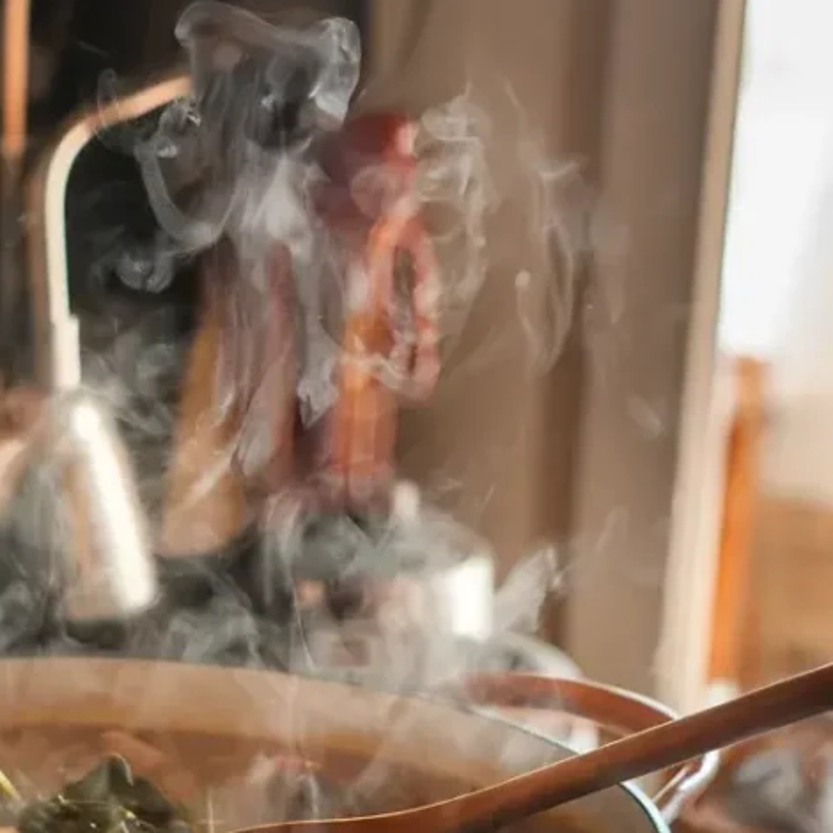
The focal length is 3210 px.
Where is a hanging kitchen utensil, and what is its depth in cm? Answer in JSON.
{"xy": [77, 408], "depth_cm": 117.1}
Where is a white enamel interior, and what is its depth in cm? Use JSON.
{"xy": [43, 700], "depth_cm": 100.3}
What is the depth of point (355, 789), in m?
0.972
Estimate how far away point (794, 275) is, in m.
1.309
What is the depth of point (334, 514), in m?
1.286
